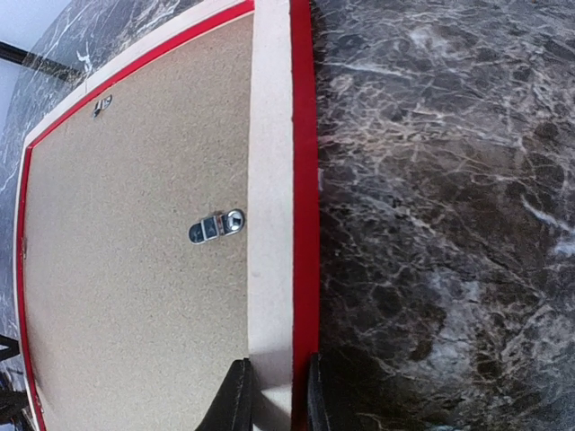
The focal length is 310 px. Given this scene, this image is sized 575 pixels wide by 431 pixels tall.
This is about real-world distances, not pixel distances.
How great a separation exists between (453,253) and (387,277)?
2.2cm

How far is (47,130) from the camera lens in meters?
0.228

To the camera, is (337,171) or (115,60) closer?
(337,171)

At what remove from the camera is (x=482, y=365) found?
73mm

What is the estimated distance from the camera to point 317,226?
0.099m

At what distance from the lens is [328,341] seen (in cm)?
9.9

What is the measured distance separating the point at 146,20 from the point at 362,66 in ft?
0.580

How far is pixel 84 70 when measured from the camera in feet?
0.754

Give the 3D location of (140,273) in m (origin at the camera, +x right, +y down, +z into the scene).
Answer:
(-0.067, 0.028, 0.137)

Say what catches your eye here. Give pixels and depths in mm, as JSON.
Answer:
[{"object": "metal turn clip", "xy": [216, 226], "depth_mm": 114}]

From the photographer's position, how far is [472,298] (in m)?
0.077

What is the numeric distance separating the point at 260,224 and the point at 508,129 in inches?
3.31

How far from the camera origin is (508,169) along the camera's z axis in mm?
75

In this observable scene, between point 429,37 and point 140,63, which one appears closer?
point 429,37

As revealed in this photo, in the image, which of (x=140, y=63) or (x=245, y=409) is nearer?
(x=245, y=409)

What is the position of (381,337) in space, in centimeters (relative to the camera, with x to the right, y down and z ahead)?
(3.3, 3.9, 9.0)

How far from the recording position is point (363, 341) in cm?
9.3

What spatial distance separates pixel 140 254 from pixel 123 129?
7.4cm
